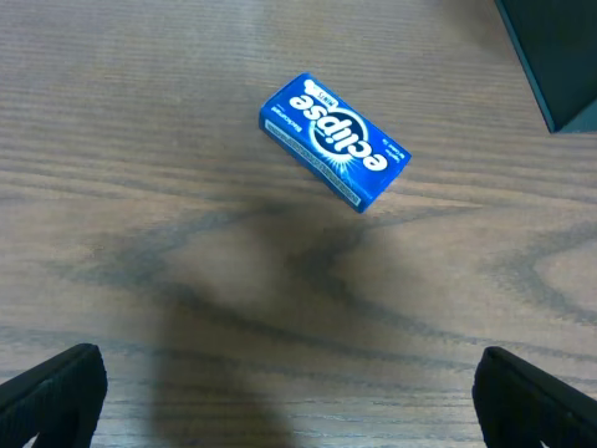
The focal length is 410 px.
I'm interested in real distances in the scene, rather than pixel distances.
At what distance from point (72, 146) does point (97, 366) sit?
16.4 cm

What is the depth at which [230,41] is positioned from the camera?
0.837 feet

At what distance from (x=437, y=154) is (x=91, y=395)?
21.3 cm

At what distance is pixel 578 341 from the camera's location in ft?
0.684

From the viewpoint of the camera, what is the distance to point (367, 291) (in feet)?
0.677

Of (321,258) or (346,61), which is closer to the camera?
(321,258)

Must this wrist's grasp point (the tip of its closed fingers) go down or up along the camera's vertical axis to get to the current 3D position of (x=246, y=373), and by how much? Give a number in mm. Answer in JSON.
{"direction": "down", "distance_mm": 36}

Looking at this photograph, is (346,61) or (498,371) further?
(346,61)

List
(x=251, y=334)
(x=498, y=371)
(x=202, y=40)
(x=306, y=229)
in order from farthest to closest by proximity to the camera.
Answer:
(x=202, y=40), (x=306, y=229), (x=251, y=334), (x=498, y=371)

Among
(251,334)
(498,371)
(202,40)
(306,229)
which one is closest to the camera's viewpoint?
(498,371)

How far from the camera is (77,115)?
0.226 m

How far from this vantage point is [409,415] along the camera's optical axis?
0.188m

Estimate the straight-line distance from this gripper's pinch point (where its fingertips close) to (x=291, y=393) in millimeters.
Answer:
101

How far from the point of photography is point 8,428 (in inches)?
2.57

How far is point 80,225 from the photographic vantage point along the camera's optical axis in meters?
0.203

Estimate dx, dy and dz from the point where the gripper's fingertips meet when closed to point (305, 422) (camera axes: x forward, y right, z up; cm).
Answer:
(8.7, 0.7, -5.6)

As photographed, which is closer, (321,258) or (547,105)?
(321,258)

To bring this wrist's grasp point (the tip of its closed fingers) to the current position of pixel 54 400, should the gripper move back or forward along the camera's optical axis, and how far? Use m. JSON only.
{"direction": "back", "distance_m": 0.018}

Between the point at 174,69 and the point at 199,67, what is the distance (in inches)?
0.59

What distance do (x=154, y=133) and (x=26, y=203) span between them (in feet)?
0.248

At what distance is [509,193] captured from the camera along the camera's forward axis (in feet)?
0.774

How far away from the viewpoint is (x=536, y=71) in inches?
10.29

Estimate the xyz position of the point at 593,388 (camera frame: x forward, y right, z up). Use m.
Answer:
(0.201, 0.145, -0.081)

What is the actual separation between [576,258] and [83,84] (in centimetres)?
29.8

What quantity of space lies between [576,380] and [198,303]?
190 millimetres

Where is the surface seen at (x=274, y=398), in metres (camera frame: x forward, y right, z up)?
(0.184, -0.011, -0.080)

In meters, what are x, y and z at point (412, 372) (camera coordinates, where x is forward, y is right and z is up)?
(0.195, 0.054, -0.071)
